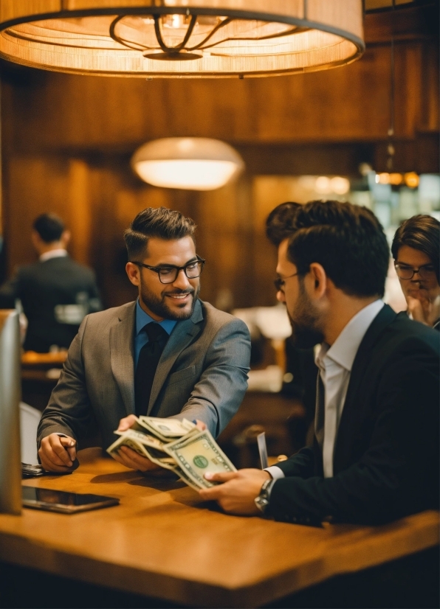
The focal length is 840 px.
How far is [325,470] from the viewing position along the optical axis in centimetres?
209

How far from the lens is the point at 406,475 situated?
74.0 inches

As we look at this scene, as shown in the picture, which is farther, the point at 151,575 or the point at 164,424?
the point at 164,424

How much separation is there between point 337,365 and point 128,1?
975 millimetres

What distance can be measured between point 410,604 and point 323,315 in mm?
700

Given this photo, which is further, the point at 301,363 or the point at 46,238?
the point at 46,238

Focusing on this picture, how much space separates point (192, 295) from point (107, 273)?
5387 mm

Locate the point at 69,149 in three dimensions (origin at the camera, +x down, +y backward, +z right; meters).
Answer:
(-1.32, -7.12, -1.27)

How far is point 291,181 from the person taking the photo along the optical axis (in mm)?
8133

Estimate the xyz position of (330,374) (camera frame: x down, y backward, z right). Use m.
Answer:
(0.17, -2.08, 0.27)

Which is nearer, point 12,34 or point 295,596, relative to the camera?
point 295,596

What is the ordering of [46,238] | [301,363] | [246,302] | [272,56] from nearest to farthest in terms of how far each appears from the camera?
1. [272,56]
2. [301,363]
3. [46,238]
4. [246,302]

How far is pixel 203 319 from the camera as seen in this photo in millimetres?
2840

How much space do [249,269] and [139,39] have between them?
19.1 ft

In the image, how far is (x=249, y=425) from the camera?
6316 mm

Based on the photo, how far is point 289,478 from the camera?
6.49 ft

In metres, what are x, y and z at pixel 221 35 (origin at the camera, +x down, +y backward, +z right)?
(-0.77, -2.40, 0.00)

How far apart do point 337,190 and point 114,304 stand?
93.0 inches

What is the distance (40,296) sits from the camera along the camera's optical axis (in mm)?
6570

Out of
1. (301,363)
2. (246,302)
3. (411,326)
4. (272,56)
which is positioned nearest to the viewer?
(411,326)

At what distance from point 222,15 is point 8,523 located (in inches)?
48.9

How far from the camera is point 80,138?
701 centimetres

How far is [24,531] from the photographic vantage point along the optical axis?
185 centimetres
